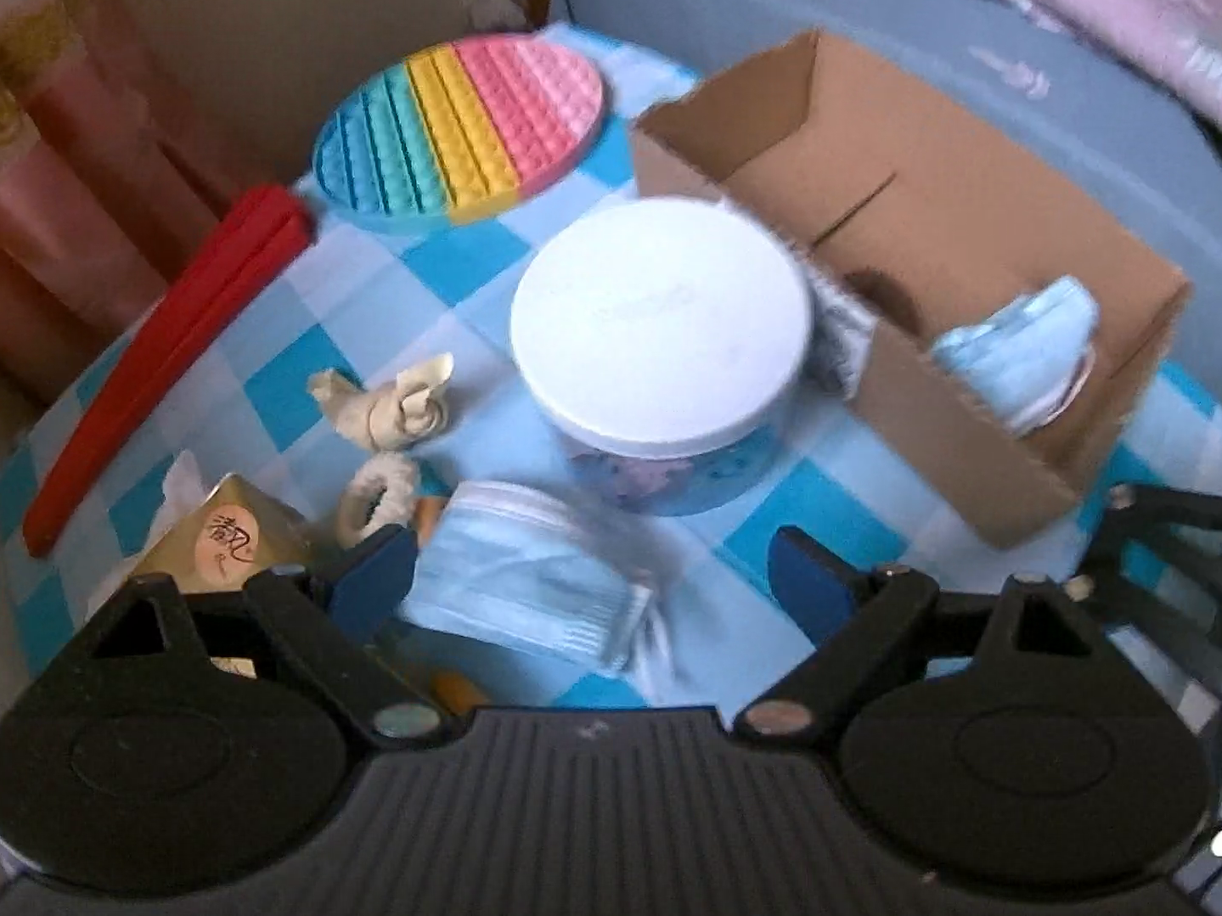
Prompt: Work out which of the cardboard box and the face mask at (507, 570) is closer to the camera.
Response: The face mask

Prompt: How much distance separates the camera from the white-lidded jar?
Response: 193 mm

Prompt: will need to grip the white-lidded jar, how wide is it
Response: 90 mm

